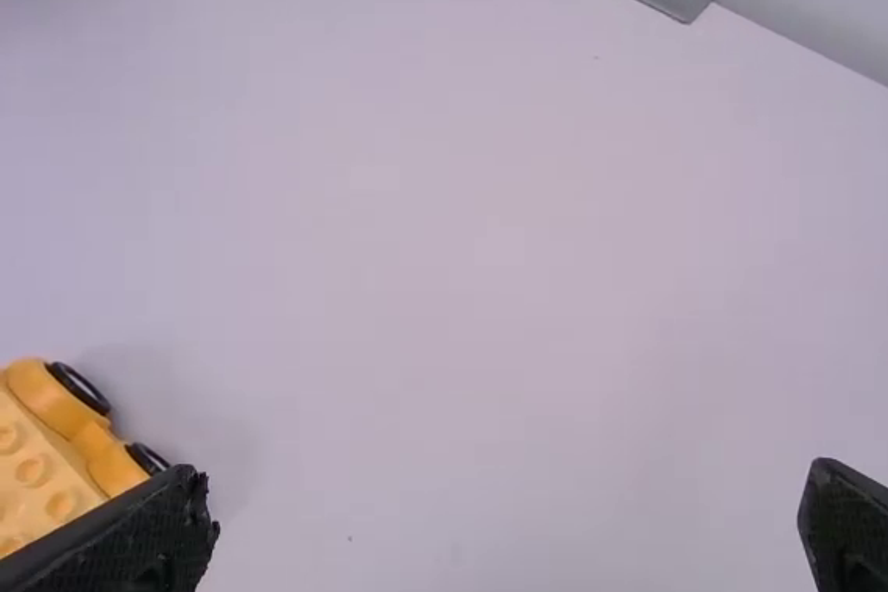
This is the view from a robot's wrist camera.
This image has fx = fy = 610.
### Are my finger tips less than 16 centimetres off from the wheel at (81,389)? Answer yes or no.
No.

### From this vantage point, how far off is the yellow car? No need to be exact. Answer in a sentence.
The yellow car sits about 19 centimetres away.

### Should the end effector go left or right so it's aligned with the yellow car? Answer in a sentence.
For the yellow car, it's left.

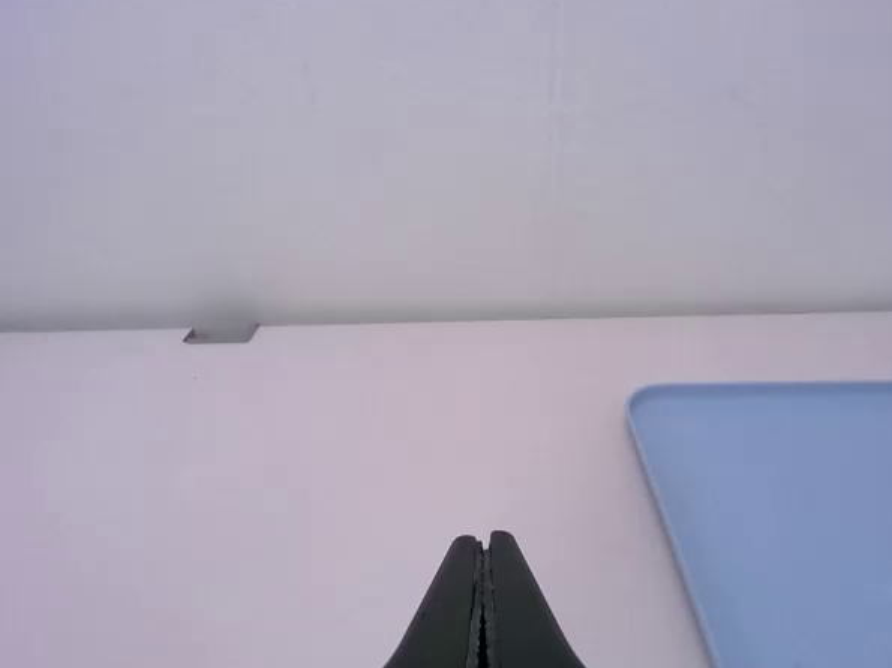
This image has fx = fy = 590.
### Are my finger tips less than 40 centimetres off from the blue tray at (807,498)? Answer yes or no.
Yes.

